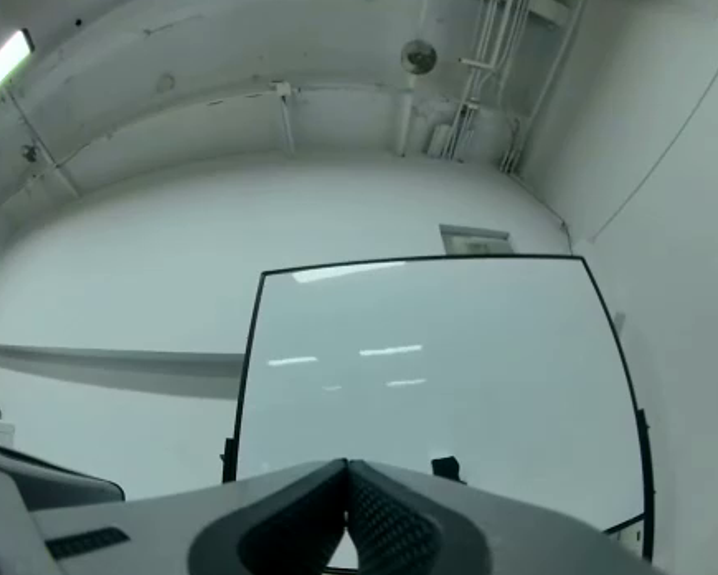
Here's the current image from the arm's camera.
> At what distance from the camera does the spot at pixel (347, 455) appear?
50.9 centimeters
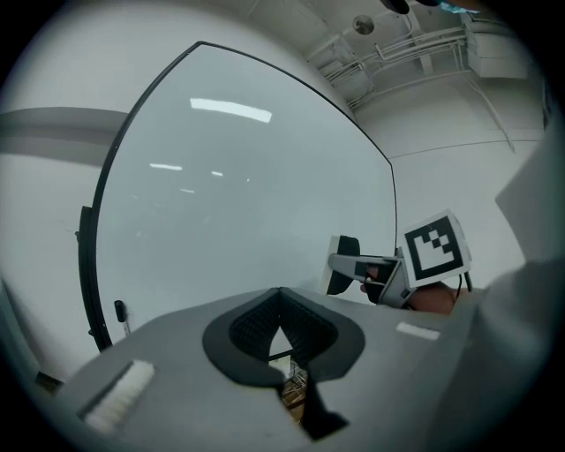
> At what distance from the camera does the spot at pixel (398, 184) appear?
112.5 centimeters
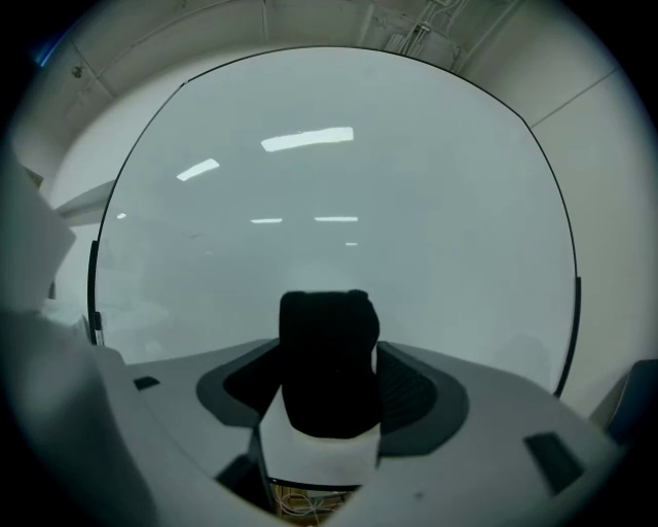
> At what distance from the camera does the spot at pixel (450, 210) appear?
12.7 centimeters
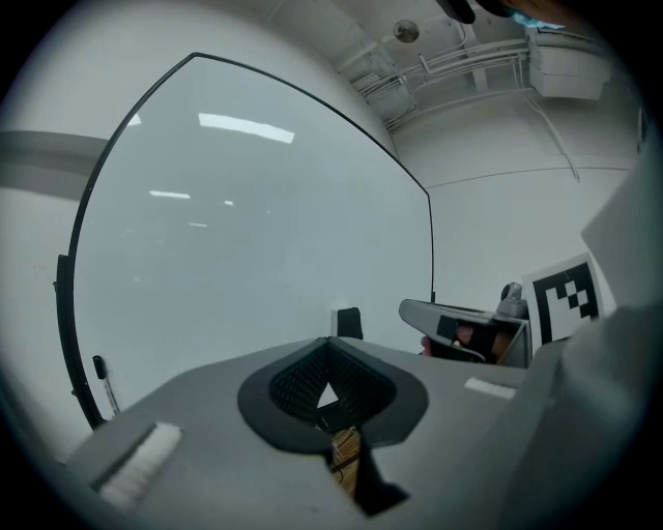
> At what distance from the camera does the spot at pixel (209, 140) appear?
20.2 centimeters
